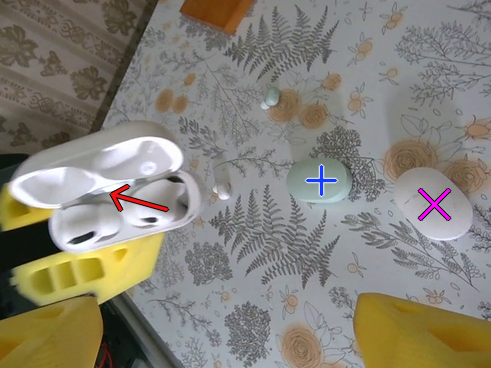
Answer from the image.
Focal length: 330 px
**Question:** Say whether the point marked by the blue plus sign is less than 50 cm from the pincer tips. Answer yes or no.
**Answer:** yes

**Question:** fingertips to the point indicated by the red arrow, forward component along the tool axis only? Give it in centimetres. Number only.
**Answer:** 3.8

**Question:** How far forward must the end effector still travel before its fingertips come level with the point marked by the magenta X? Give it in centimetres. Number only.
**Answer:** 14.1

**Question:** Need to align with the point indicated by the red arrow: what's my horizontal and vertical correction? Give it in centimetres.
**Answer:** left by 4.2 / up by 1.8

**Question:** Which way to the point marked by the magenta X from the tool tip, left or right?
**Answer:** right

